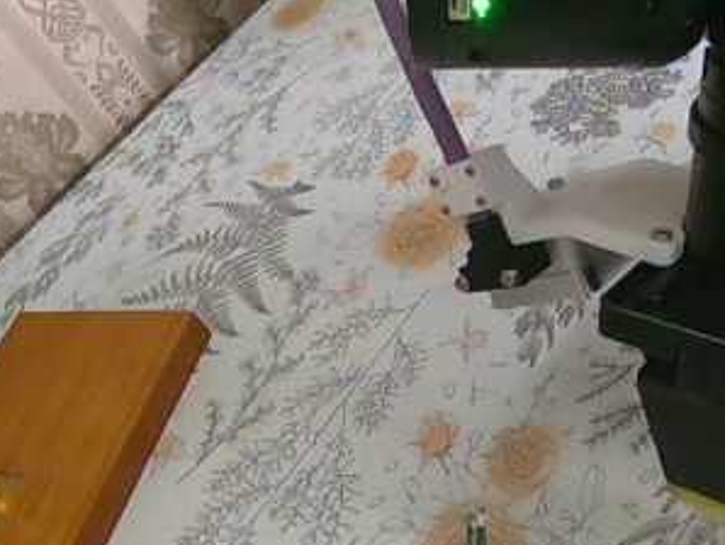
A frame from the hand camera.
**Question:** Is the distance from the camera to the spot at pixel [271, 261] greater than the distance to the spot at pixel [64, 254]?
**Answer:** No.

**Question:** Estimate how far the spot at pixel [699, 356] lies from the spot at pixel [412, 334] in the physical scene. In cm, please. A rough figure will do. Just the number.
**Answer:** 21

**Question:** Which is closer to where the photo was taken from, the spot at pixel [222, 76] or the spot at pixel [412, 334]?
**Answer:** spot at pixel [412, 334]

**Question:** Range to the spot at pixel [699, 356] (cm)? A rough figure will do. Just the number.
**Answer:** 22

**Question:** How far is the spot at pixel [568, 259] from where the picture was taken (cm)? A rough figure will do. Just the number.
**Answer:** 27

